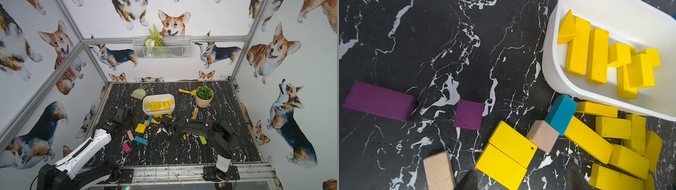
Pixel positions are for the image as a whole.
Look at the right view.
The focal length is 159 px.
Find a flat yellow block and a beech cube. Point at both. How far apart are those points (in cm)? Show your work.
Flat yellow block: at (506, 156), depth ≈ 20.2 cm
Beech cube: at (542, 137), depth ≈ 20.5 cm
Gap across the image ≈ 5.2 cm
Depth gap = 20.5 − 20.2 = 0.3 cm
Distance = √(gap across the image² + depth gap²) = √(5.2² + 0.3²) = 5.2 cm
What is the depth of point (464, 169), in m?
0.20
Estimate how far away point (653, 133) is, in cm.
27.8
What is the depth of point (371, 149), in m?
0.18
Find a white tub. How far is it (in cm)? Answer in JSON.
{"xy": [621, 11], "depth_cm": 26.0}
